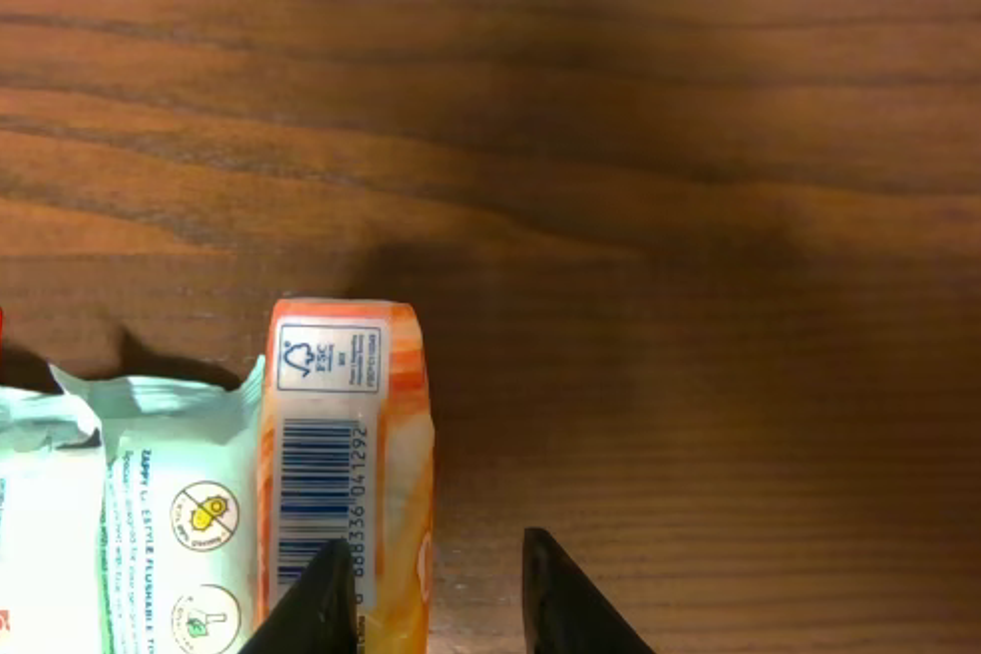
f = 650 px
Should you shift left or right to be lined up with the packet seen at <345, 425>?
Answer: Left
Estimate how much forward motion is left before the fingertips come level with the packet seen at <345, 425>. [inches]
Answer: ~0.6 inches
